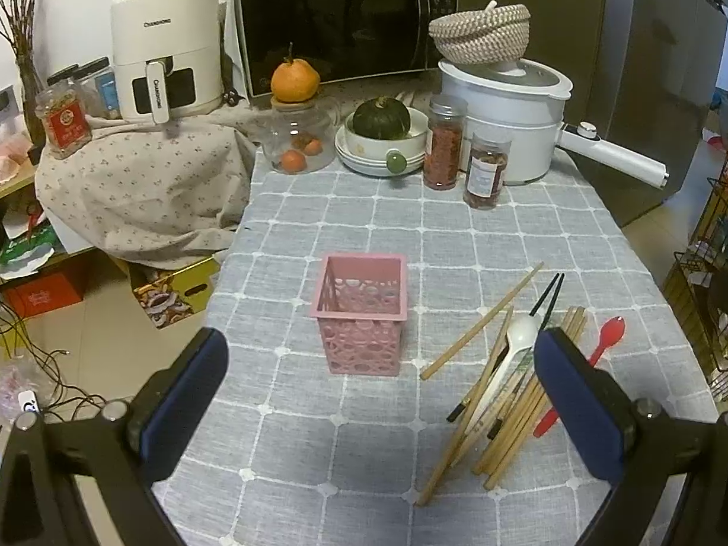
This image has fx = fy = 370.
How much length does the pink basket have?
A: 0.229 metres
B: 0.116 metres
B

Measure the width of the green squash from the image.
A: 0.050 metres
B: 0.197 metres
C: 0.099 metres
C

How wide is the pink basket, so I know how far to open the claw?
A: 0.076 metres
B: 0.137 metres
A

Depth reading at the green squash?
A: 2.598 metres
B: 0.580 metres
C: 1.228 metres
B

What is the distance between the camera and the red spoon seen at [610, 333]?
A: 0.214 metres
B: 0.344 metres
C: 0.553 metres
B

